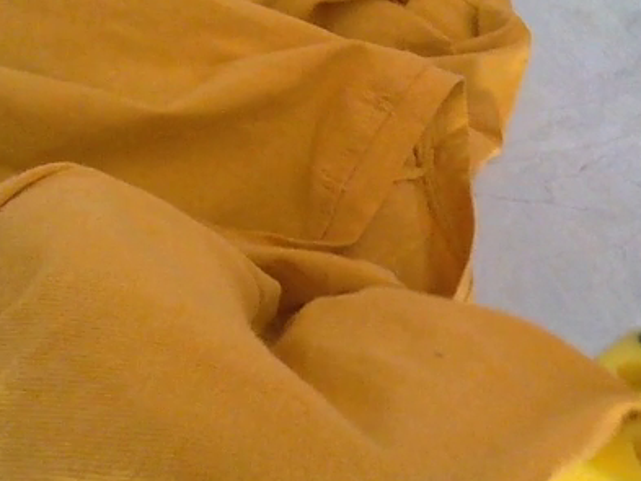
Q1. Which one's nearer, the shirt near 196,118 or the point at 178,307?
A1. point at 178,307

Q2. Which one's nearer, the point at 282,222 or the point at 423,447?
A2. point at 423,447

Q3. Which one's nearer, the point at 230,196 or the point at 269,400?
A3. point at 269,400

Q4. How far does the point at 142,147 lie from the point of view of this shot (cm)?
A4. 22.8

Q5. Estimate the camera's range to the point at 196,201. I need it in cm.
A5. 24.9

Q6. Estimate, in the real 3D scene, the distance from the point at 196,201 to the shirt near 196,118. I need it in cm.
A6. 3.4

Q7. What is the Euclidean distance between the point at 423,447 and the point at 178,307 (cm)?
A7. 3.8

